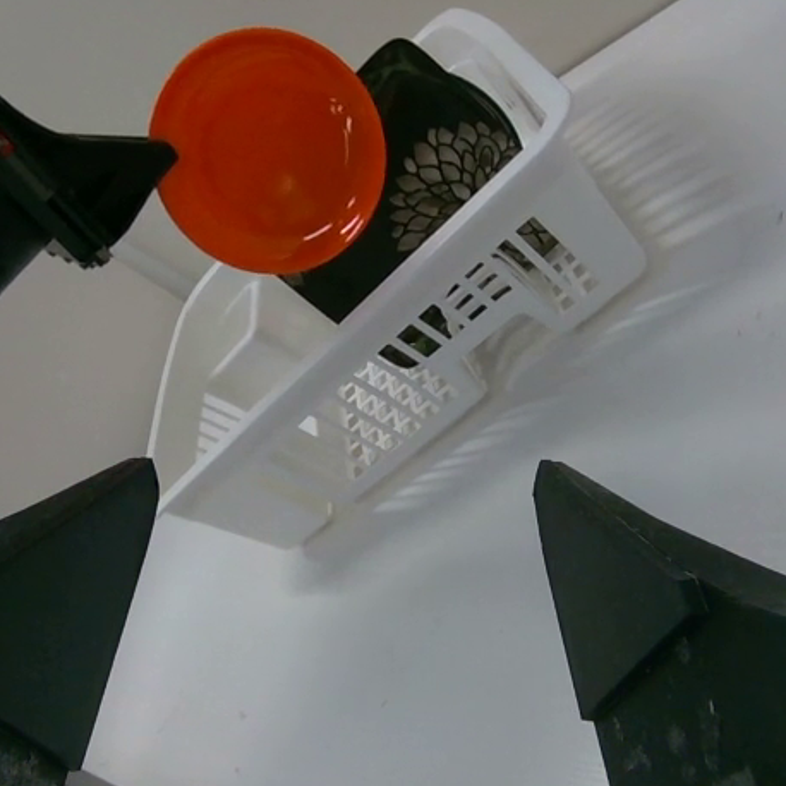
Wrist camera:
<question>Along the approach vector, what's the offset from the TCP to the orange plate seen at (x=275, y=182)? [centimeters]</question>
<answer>About 30.6 cm</answer>
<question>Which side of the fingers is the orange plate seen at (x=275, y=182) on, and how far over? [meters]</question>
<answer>Left: 0.058 m</answer>
